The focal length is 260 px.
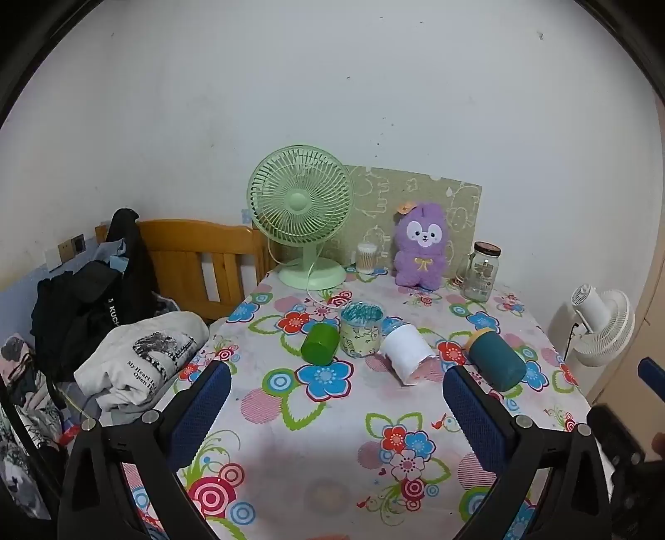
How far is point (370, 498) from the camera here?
20.1cm

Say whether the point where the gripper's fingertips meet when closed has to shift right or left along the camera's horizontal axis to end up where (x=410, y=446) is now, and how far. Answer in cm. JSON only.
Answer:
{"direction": "right", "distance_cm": 9.2}

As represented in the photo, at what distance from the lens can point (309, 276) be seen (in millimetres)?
626

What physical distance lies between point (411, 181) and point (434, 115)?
206 millimetres

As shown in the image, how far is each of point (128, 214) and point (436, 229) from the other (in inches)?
40.67

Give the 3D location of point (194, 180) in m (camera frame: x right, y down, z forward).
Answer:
(-0.461, -0.359, 0.691)

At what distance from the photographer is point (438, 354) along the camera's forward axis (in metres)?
0.408

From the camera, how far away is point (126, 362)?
387 mm

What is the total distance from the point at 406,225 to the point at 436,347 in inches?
12.96

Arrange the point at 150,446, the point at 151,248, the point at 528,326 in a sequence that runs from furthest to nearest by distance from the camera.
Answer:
the point at 151,248 → the point at 528,326 → the point at 150,446

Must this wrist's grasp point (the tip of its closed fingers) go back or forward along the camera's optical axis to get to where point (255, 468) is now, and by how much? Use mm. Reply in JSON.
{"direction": "forward", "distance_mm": 95}

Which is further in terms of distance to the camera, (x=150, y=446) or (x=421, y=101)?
(x=421, y=101)

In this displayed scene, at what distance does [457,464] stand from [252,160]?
81.7 cm

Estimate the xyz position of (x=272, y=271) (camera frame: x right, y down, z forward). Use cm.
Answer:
(-17.4, -5.2, 68.9)

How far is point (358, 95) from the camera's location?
529mm

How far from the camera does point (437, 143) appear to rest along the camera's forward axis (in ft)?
1.835

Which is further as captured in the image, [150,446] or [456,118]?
[456,118]

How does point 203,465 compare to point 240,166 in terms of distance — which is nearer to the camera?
point 203,465

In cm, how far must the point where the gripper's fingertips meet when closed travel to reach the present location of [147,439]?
9.8

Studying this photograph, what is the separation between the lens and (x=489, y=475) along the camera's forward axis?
0.671ft

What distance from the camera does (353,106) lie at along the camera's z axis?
54.6 cm

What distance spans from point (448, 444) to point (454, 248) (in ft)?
1.862

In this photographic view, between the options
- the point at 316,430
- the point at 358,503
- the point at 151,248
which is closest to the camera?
the point at 358,503

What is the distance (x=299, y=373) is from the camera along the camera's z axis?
0.371 m

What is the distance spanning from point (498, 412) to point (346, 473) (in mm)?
232

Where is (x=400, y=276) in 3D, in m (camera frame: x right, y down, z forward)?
(0.167, -0.034, 0.642)

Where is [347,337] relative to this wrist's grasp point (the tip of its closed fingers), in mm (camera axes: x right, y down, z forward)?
(19, 38, 261)
